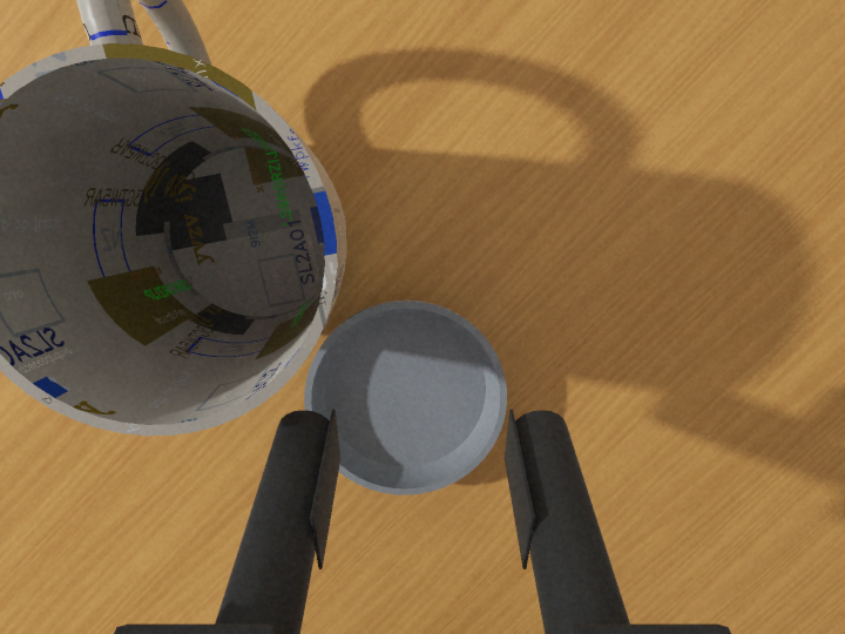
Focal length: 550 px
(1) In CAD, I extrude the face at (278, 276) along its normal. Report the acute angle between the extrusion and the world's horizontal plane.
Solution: 90 deg
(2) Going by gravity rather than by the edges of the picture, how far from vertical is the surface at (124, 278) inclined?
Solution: 5 deg
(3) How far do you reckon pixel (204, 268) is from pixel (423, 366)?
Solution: 8.7cm
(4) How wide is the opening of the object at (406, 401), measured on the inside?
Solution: 6.8cm
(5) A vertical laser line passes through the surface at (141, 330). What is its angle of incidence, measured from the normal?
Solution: 86 deg
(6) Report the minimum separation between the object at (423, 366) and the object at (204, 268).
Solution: 0.9cm
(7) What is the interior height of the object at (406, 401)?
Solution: 1.1cm
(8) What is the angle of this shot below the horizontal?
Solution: 79 deg
